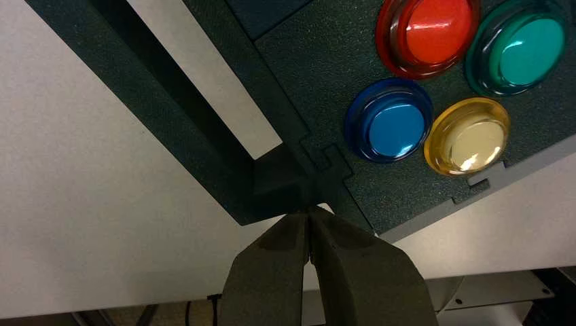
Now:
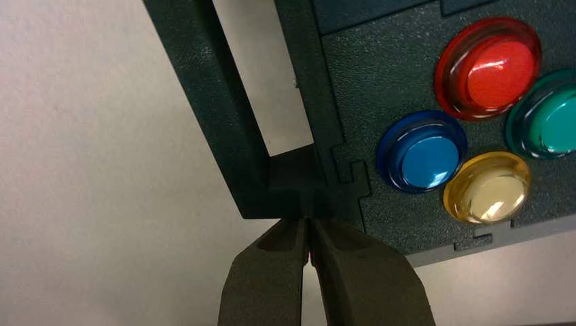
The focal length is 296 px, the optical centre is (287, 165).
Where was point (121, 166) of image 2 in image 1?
[50, 62]
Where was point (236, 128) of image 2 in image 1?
moved
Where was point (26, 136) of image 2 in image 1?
out of view
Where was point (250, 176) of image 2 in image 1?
moved
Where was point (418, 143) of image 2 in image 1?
moved
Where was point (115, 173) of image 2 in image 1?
[43, 72]
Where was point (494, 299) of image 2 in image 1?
[464, 244]
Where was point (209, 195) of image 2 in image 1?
hidden
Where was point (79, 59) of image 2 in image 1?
out of view
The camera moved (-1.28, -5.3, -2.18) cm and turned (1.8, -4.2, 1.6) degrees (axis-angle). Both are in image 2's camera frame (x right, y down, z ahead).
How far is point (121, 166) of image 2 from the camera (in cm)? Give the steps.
In image 1: (50, 62)
Lens distortion: small
Without the rotation = (50, 62) rotated by (-1.8, 4.2, -1.6) degrees = (83, 83)
Parallax in y = 83 - 166 = -83 px
Pixels from centre = 83 - 165 = -82 px
Depth = (focal length * move down - pixels from centre * move ahead) / parallax = (296 * (-5.3) - (-82) * (-2.18)) / (-83) = (-1568.8 - 178.76) / (-83) = -1747.56 / (-83) = 21.1 cm
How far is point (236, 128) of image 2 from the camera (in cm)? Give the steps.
In image 1: it moved, so can't triangulate
Depth: about 9.7 cm
